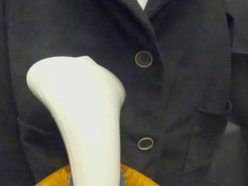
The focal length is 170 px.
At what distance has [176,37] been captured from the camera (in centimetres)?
22.2

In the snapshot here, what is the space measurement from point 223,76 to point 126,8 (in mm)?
202

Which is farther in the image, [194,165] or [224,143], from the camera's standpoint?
[224,143]

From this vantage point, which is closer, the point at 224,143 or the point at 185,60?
the point at 185,60

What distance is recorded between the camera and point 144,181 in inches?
4.19

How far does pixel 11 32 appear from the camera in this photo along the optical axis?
0.159m

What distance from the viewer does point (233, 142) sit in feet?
2.419

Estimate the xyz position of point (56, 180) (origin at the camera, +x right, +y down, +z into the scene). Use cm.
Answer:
(-4.5, 7.1, 10.1)

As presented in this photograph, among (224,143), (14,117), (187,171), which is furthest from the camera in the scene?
(224,143)

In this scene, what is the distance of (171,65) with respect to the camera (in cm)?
22.7

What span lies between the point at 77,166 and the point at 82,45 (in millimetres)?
142

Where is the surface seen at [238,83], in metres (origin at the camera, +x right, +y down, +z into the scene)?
(0.564, -0.056, 0.708)

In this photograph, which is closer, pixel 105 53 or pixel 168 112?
pixel 105 53

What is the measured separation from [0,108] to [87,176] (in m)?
0.148

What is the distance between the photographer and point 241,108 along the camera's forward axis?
705mm

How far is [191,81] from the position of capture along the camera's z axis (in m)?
0.240

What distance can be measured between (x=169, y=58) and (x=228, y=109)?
16.2 centimetres

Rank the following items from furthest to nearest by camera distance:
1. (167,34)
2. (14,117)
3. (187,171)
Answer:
(187,171) > (167,34) > (14,117)

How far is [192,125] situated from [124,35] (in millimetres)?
181

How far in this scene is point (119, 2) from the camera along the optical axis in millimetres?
173

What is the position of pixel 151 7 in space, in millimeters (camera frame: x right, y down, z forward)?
(40, -127, 199)

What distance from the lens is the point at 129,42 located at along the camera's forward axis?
0.198m

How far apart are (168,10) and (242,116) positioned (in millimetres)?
767
